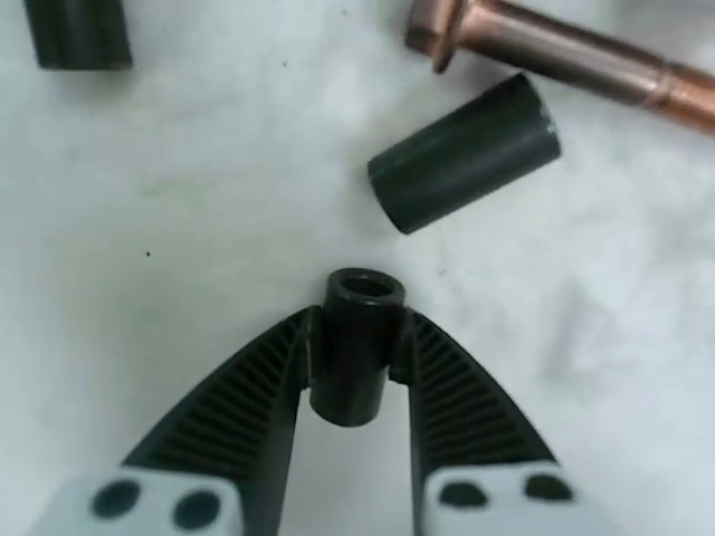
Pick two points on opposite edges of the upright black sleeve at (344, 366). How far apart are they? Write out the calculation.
True span ≈ 4.3 cm
Edges: (326, 420), (376, 272)
Span in pixels = √((376 - 326)² + (420 - 272)²) = 156 px
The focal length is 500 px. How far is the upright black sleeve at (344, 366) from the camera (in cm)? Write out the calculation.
Depth = focal length × true span / span in pixels = 500 × 4.3 / 156 = 13.8 cm
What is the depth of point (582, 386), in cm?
14.4
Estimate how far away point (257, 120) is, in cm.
12.7
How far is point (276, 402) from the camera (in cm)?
10.2
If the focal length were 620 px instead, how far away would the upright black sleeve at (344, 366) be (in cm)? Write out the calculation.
Depth = focal length × true span / span in pixels = 620 × 4.3 / 156 = 17.1 cm
